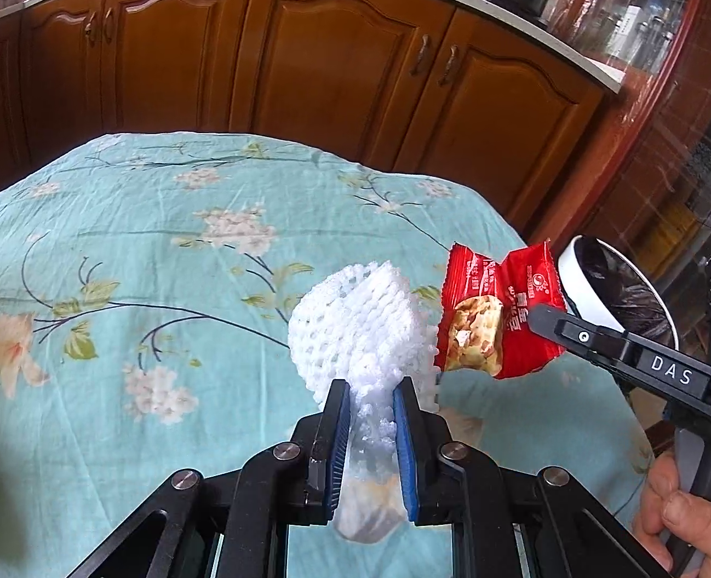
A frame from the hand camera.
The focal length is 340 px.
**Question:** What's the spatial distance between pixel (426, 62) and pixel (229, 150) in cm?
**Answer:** 50.5 cm.

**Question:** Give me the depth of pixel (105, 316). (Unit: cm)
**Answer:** 16.9 cm.

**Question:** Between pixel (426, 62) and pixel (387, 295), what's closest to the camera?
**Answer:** Pixel (387, 295).

